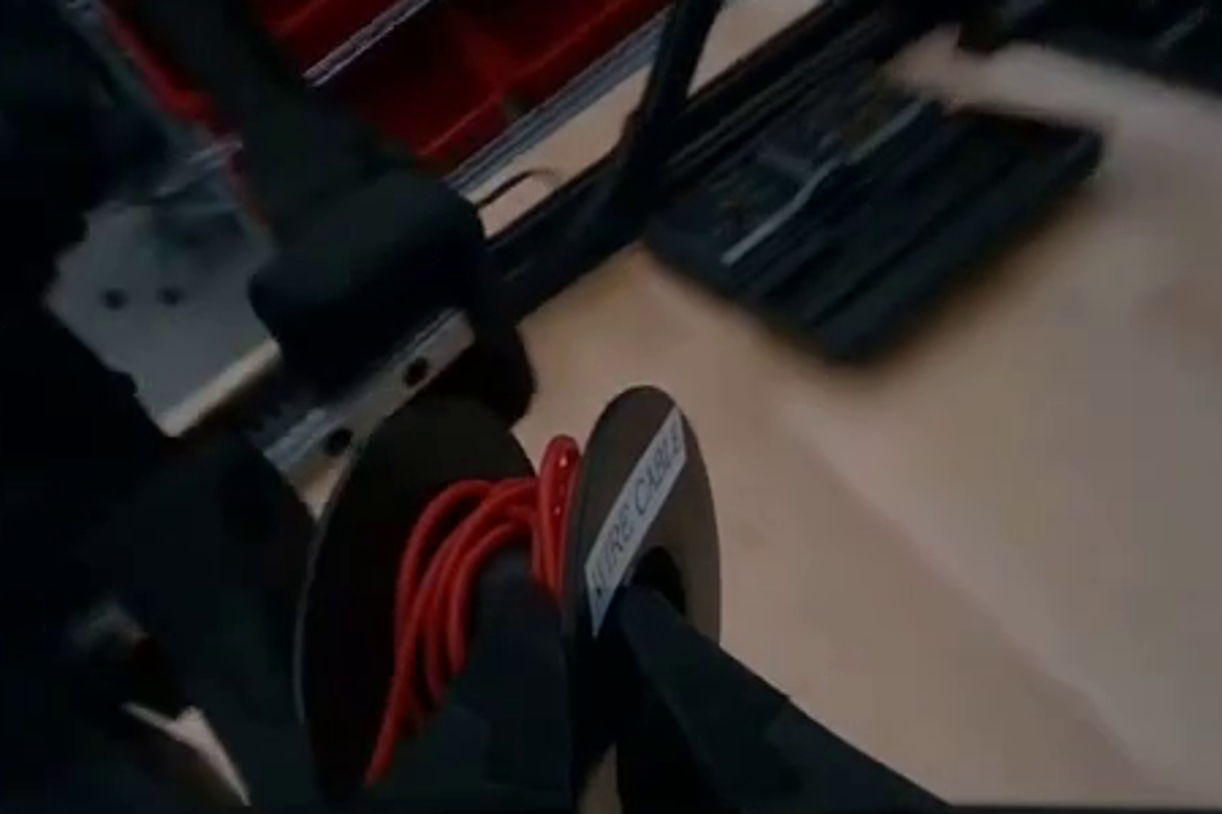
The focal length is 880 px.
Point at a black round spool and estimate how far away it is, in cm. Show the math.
Pixel: (443, 443)
Edges: (304, 716), (474, 405)
Apparent size = √((474 - 304)² + (716 - 405)²) = 354 px
Actual size ≈ 5.5 cm
Depth = focal length · actual size / apparent size = 880 · 5.5 / 354 = 13.7 cm
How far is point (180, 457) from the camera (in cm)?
14.1
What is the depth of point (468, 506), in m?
0.132
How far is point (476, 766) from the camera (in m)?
0.063
